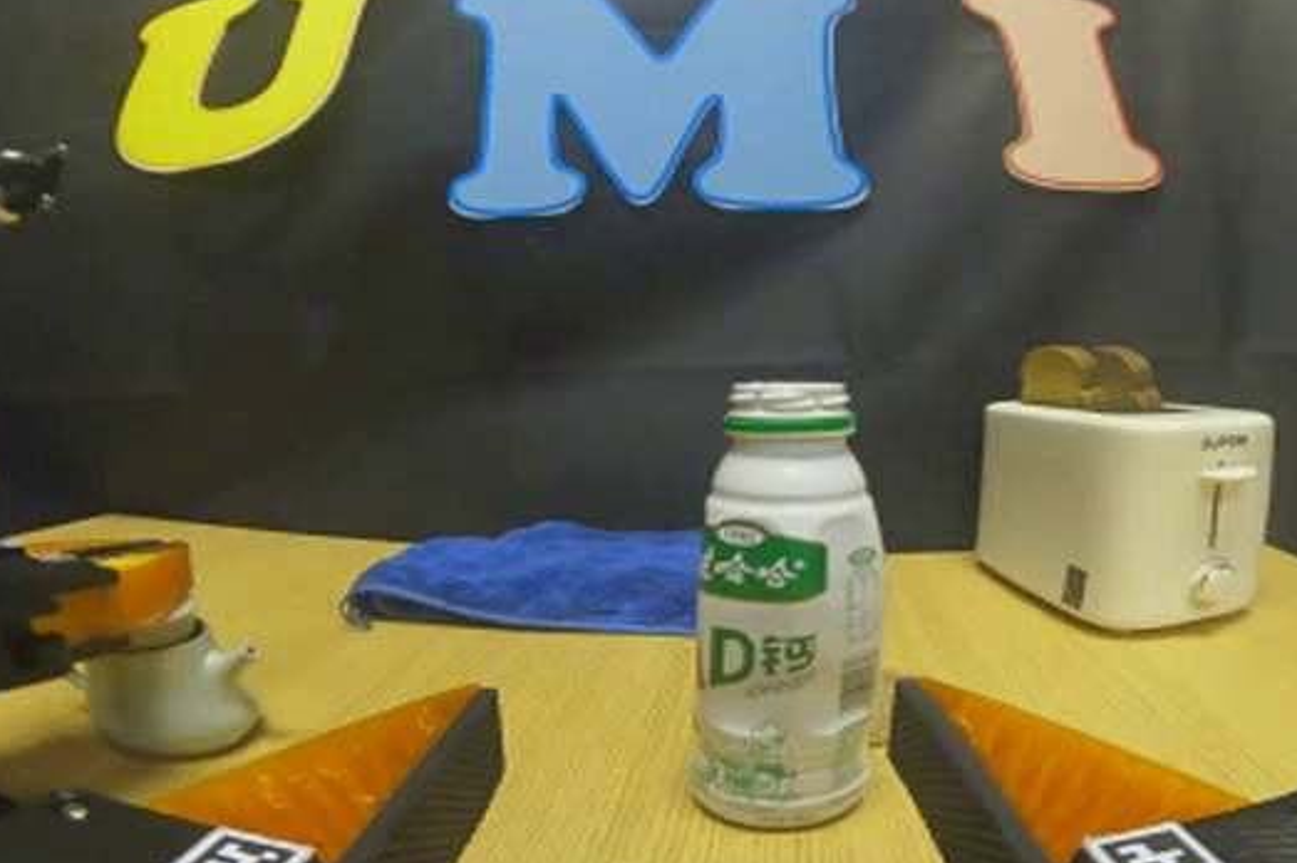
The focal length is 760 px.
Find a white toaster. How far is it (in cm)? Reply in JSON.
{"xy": [1124, 499], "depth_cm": 37.5}
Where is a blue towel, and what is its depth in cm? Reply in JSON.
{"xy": [584, 581], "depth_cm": 48.2}
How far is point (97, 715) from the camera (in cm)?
24.1
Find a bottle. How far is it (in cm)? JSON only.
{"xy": [794, 556], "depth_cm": 22.1}
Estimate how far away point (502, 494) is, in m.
0.650
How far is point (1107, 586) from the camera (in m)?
0.384
